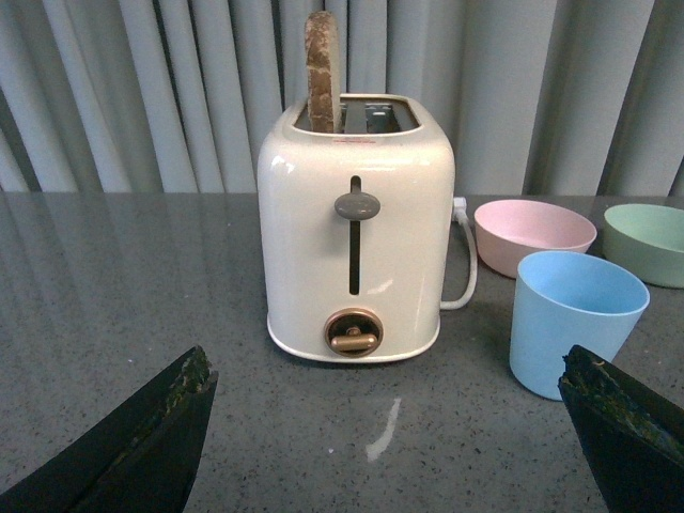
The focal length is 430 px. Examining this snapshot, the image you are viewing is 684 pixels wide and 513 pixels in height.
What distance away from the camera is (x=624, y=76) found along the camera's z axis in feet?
1.749

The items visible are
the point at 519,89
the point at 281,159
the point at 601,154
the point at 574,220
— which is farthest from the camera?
the point at 601,154

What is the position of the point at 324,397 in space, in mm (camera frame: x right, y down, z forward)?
(-12, 92, 291)

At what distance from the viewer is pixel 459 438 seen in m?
0.262

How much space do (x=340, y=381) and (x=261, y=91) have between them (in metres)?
0.409

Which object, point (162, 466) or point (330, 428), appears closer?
point (162, 466)

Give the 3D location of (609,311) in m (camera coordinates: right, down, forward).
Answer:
(0.176, 0.032, 0.278)

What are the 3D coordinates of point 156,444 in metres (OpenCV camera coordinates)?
(-0.032, 0.032, 0.074)

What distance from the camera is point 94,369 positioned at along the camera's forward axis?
313mm

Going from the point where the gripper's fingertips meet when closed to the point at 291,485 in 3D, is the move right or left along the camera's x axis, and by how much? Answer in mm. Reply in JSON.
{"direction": "left", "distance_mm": 38}

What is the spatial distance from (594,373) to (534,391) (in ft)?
0.752

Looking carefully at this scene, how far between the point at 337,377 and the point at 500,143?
437 mm

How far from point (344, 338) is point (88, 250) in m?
0.354

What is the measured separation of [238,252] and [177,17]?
0.297 metres

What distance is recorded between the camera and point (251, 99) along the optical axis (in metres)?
0.563

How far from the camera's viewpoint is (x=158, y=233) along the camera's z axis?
51.2 cm

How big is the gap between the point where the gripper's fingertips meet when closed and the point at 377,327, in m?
0.178

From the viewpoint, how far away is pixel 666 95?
1.801ft

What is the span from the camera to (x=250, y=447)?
25.6cm

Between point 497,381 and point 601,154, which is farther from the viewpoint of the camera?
point 601,154

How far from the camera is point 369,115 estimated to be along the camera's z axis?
1.295 ft

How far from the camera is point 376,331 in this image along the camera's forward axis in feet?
0.915

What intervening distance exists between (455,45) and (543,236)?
277 millimetres

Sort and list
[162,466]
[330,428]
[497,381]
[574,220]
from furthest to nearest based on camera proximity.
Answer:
[574,220], [497,381], [330,428], [162,466]

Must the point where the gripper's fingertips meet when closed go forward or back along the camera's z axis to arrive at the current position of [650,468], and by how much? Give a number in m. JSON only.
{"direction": "back", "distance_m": 0.028}

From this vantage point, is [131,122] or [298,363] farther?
[131,122]

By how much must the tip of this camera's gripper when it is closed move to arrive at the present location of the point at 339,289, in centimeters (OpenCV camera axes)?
(-1.2, -0.2, 16.8)
